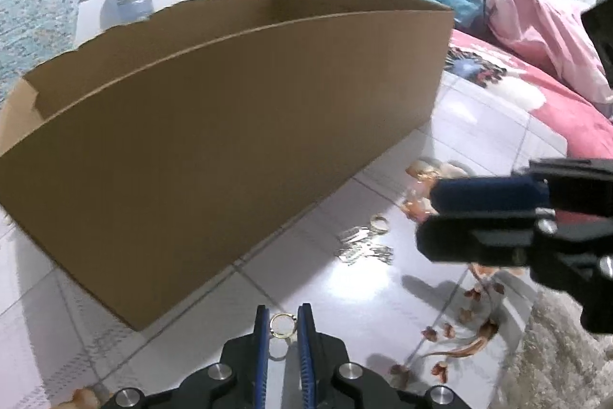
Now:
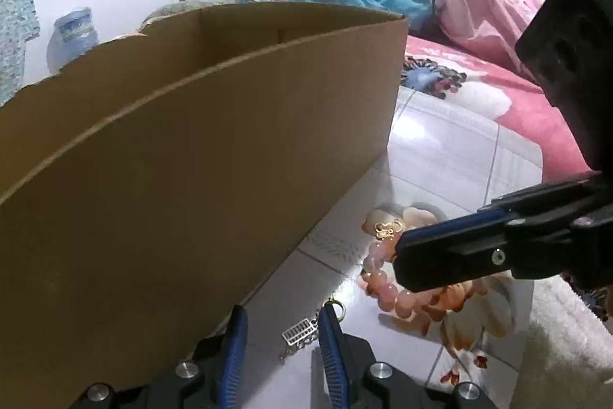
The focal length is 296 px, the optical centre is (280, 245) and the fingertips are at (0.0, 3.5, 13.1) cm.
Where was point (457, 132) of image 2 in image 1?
[493, 114]
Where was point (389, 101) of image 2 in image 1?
[433, 78]
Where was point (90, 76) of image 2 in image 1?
[166, 24]
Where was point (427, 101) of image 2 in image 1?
[469, 87]
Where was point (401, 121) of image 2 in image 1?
[445, 100]
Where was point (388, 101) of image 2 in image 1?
[432, 78]
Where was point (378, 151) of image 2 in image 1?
[422, 117]
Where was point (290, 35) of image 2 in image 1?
[351, 14]
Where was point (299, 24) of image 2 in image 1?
[357, 5]
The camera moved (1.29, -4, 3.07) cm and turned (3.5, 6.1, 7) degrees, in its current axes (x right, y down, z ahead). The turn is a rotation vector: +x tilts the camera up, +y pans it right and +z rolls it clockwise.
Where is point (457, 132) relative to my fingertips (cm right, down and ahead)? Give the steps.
In image 1: (493, 114)
Lens distortion: too large to triangulate
Depth by eye: about 22.6 cm
Right of the camera: about 16.6 cm
Down from the camera: about -10.5 cm
From the fingertips = (right, down, depth) - fingertips = (16.6, -10.5, 22.6) - (0.0, 3.5, 13.1) = (16.6, -14.0, 9.5) cm
Between the fingers? no
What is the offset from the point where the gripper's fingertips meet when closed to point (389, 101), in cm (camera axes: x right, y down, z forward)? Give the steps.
In image 1: (433, 78)
Lens distortion: too large to triangulate
Depth by eye: about 17.7 cm
Right of the camera: about 7.5 cm
Down from the camera: about -9.9 cm
From the fingertips = (right, down, depth) - fingertips = (7.5, -9.9, 17.7) - (0.0, 3.5, 13.1) = (7.5, -13.4, 4.6) cm
Between the fingers? no
